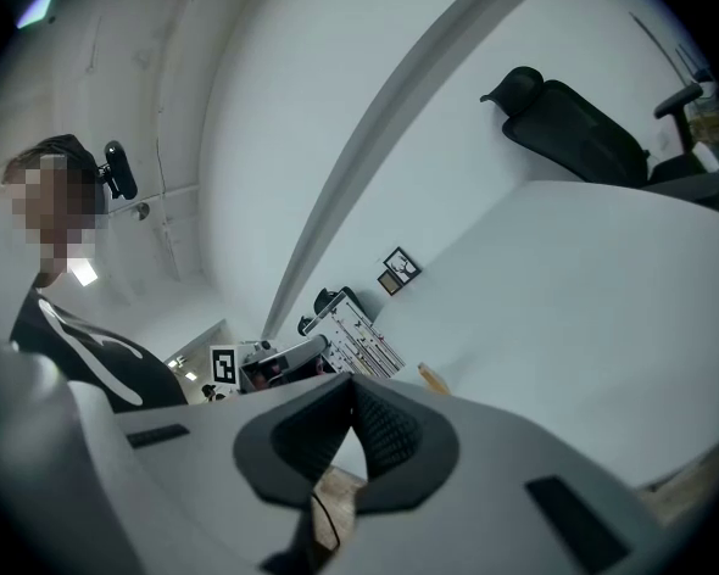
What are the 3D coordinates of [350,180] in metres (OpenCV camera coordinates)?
(-0.054, -0.626, 0.992)

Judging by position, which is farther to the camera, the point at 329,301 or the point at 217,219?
the point at 217,219

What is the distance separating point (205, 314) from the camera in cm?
236.5

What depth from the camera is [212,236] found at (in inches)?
74.20

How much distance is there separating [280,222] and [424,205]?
0.96m

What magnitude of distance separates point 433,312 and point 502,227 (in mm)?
363

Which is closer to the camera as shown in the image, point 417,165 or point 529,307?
point 529,307

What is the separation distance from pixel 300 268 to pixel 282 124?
1.08 metres

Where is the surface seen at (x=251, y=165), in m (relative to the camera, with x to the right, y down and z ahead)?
(-0.795, -0.901, 1.098)

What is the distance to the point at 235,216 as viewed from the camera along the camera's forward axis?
146.2 cm

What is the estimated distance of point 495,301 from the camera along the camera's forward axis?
296mm

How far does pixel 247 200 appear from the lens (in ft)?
4.22

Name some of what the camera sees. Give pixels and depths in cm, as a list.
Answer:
- card (360, 338): 26.4 cm
- holder (434, 378): 23.5 cm

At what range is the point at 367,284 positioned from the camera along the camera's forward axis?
4.259 ft

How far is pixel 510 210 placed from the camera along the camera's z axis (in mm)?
518

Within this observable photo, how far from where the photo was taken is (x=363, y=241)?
1152mm

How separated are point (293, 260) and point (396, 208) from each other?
2.863 ft

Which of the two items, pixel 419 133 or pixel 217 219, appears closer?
pixel 419 133
